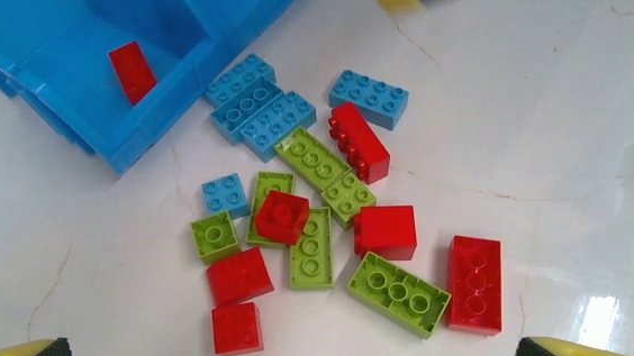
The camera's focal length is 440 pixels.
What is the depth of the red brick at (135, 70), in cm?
41.5
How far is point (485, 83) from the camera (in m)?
0.40
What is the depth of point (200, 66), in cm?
39.2
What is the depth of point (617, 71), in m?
0.39
